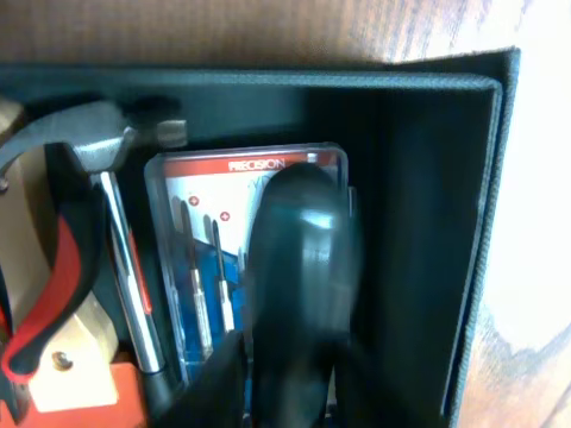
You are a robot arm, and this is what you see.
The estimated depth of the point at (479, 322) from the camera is 174 millimeters.
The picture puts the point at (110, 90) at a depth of 134 millimeters.
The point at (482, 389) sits 186 millimeters from the camera.
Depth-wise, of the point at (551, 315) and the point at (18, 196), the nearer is the point at (18, 196).
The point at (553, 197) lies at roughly 156 millimeters from the camera.
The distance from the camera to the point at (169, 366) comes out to 159 millimeters.
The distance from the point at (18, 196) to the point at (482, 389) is 217 millimeters.
